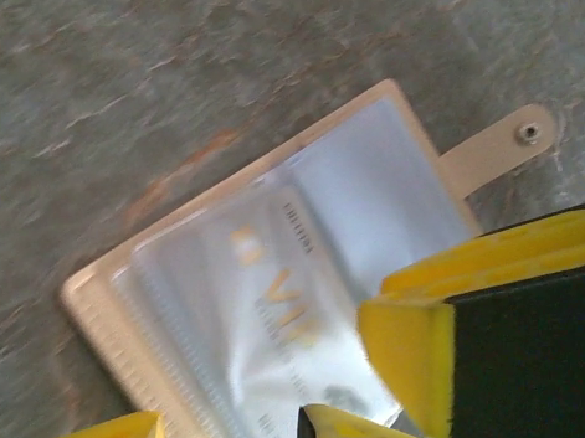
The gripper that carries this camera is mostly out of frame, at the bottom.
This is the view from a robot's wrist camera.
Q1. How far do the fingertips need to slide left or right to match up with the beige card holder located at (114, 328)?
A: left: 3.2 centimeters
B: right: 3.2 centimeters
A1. A

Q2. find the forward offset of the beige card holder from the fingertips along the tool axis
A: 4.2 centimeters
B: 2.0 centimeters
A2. A

